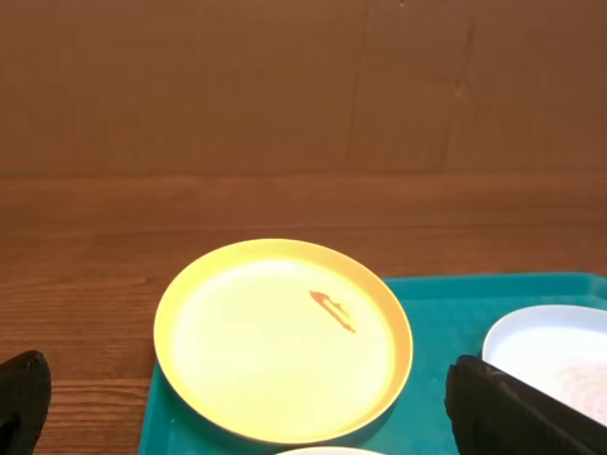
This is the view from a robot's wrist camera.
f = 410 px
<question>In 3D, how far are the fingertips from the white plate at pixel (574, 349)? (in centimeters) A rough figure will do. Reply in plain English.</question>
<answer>Straight-line range from the fingertips to the white plate at pixel (574, 349): 33 cm.</answer>
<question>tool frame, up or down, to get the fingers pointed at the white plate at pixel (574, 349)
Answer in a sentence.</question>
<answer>For pointing at the white plate at pixel (574, 349), the required vertical shift in the end effector's frame is down.</answer>
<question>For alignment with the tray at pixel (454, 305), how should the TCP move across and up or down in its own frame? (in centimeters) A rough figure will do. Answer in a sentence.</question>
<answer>Aligning the claw with the tray at pixel (454, 305) in the end effector's frame takes 18 cm to the right and 15 cm down.</answer>
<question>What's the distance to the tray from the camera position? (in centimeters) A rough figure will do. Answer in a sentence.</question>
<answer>The camera sees the tray at a depth of 36 cm.</answer>
